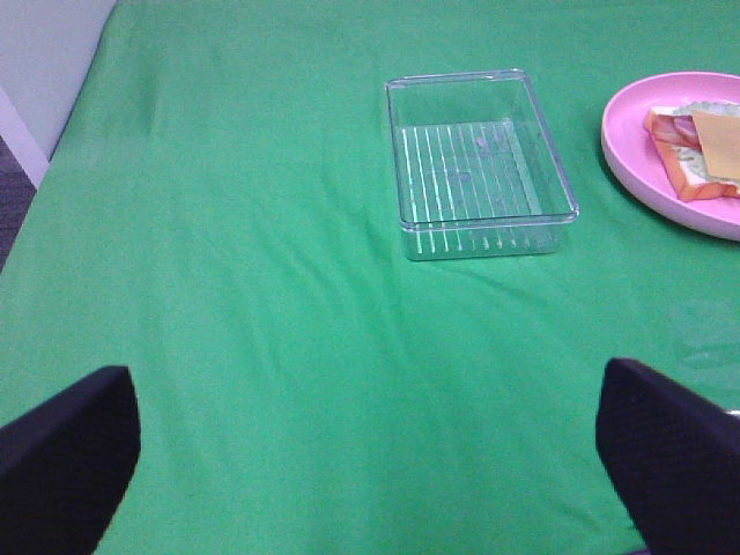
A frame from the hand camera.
Query: From where the camera is, is the point at 281,94 the more distant one compared to the point at 683,318? (Y/N)
Result: Y
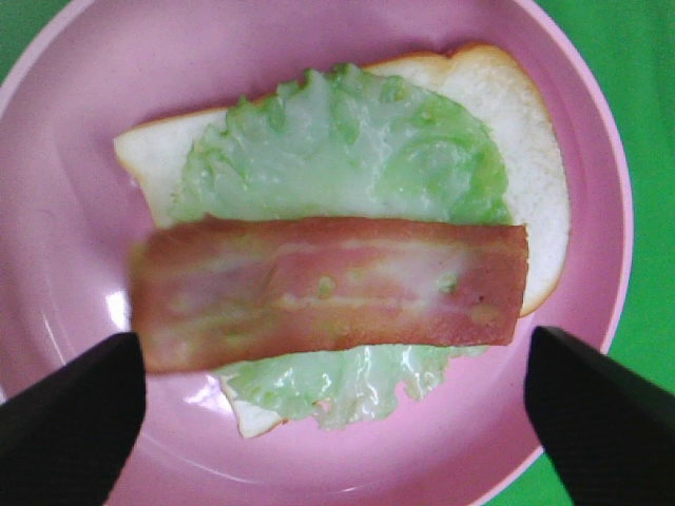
Query: From where the camera is, is the point at 391,450 the more distant one compared to the point at 85,298? (Y/N)
Result: Y
